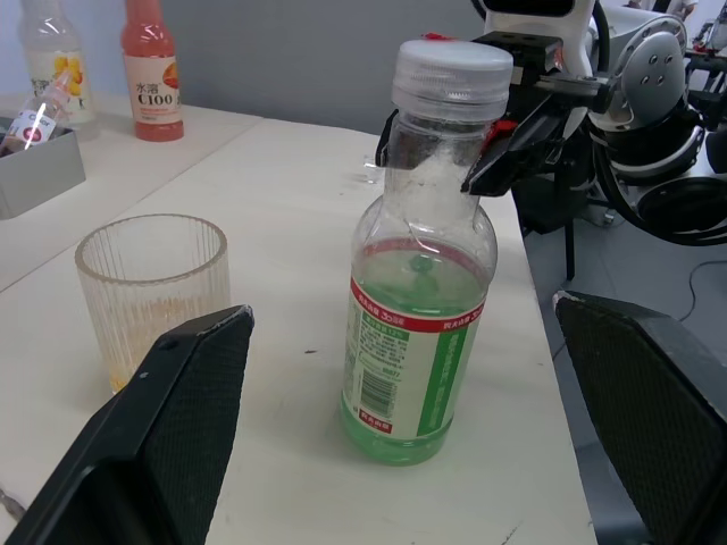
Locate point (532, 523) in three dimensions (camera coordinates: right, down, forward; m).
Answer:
(0.082, 0.122, 0.214)

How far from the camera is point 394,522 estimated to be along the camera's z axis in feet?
0.681

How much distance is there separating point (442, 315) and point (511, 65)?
0.316ft

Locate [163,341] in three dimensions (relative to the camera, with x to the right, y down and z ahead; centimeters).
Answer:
(-3.5, 1.2, 7.7)

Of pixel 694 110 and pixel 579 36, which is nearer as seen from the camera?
pixel 579 36

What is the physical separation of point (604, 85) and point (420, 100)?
0.281 ft

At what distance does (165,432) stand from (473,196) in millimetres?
143

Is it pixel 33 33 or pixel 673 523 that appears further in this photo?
pixel 33 33

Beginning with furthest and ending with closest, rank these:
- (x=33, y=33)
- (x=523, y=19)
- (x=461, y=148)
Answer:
(x=33, y=33), (x=523, y=19), (x=461, y=148)

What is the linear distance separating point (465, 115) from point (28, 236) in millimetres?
398

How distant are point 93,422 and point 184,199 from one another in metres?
0.446

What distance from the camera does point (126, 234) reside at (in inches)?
9.15

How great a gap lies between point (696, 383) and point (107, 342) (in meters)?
0.226

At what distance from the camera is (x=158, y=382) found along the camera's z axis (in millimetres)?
66

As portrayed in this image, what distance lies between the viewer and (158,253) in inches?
9.63

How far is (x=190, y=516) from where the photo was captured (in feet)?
0.219

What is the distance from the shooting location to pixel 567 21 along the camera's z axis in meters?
0.195

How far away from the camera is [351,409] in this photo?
0.761 feet

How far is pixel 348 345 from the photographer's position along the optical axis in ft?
0.725

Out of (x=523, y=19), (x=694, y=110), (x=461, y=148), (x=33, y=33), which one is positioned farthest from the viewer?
(x=33, y=33)

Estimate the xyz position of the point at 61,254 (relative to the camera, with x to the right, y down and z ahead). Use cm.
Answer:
(-24.8, -1.4, 36.3)

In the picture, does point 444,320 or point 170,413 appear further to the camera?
point 444,320

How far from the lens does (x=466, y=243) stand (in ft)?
0.591
